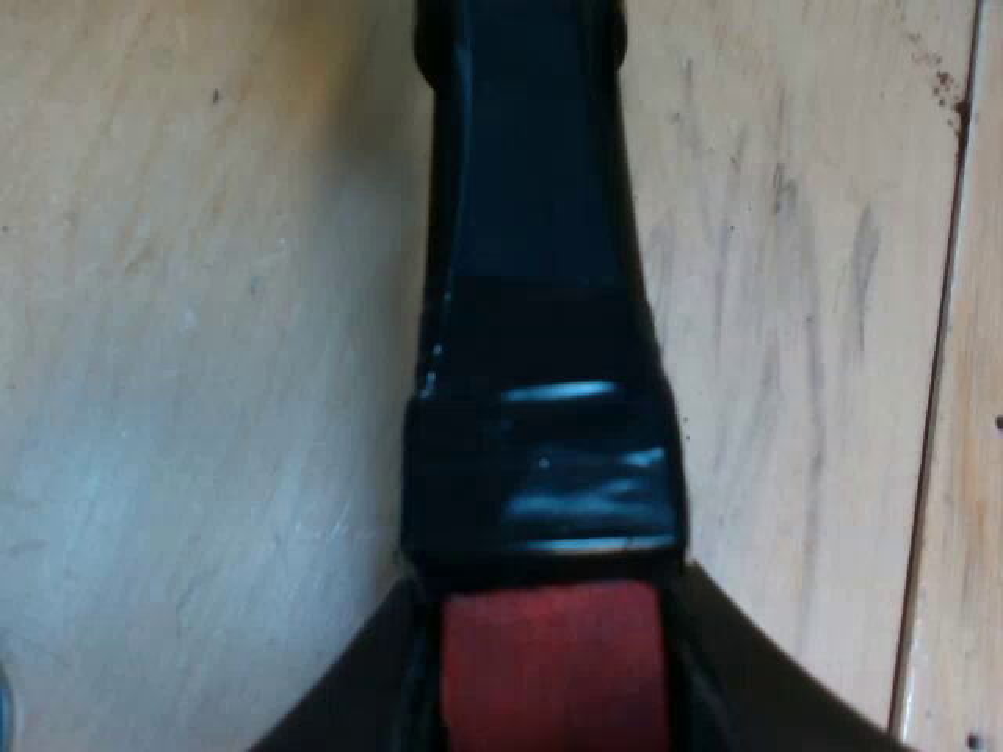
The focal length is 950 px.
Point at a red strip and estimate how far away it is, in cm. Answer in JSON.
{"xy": [552, 669], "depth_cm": 8.8}
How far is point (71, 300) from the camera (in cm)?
20.4
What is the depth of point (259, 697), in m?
0.184
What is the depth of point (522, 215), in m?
0.105
